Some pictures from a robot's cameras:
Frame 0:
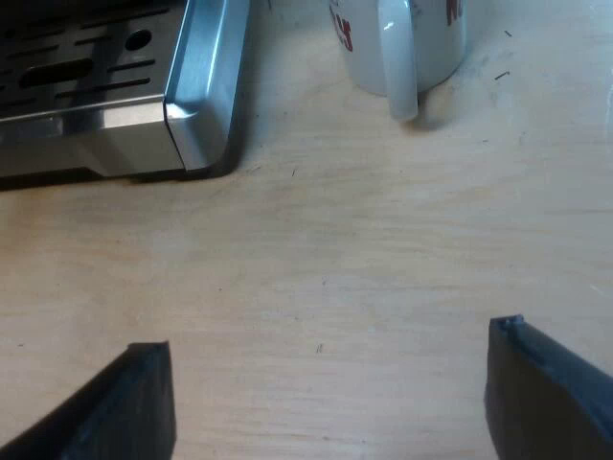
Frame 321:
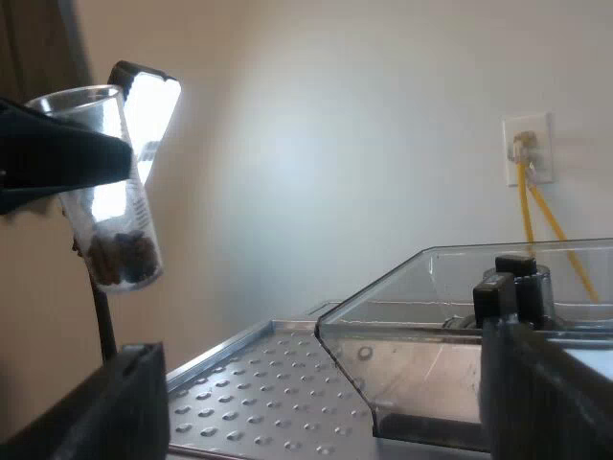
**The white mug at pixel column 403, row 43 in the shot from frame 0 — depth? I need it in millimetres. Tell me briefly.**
Roughly 300 mm from the viewpoint.

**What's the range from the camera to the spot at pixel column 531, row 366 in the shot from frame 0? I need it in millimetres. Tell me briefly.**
Somewhere near 92 mm.

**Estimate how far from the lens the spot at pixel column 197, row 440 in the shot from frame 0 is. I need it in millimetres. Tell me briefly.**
It's roughly 291 mm from the lens.

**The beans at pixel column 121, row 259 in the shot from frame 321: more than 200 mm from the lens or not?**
Yes.

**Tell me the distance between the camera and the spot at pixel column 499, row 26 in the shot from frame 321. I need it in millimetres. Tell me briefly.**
Its depth is about 1012 mm.

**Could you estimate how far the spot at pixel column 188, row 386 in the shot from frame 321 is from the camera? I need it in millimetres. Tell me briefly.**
I'd estimate 367 mm.

